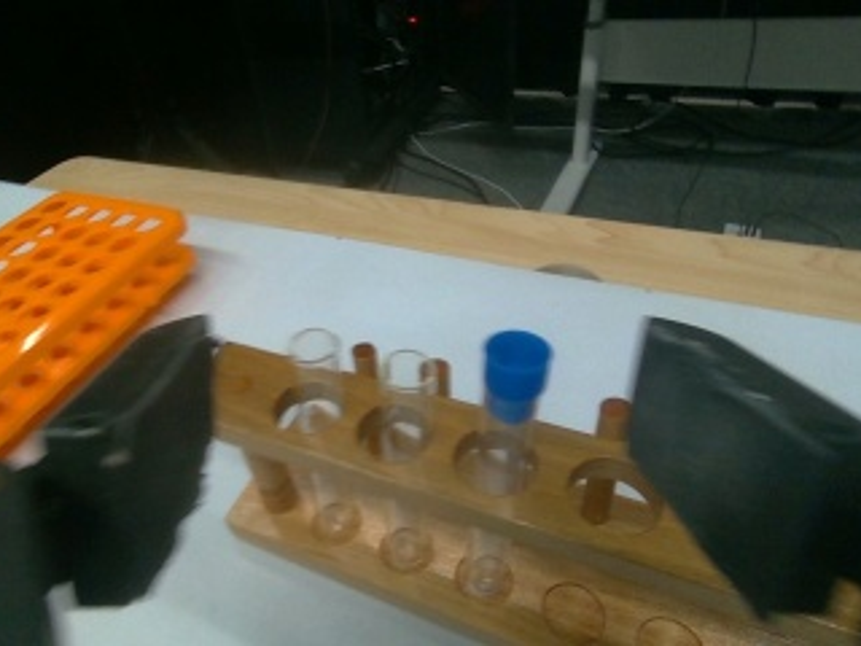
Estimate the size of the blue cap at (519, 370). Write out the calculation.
Real span: about 1.7 cm
Edges: (519, 332), (519, 402)
Span in pixels = 402 - 332 = 70 px
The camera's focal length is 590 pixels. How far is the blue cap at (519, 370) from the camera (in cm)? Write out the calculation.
Distance = focal length * real span / span in pixels = 590 * 1.7 / 70 = 14.3 cm
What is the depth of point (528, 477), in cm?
15.4
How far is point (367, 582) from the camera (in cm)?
21.2
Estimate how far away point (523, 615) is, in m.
0.19
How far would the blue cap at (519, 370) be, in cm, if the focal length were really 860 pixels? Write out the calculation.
Distance = focal length * real span / span in pixels = 860 * 1.7 / 70 = 20.9 cm
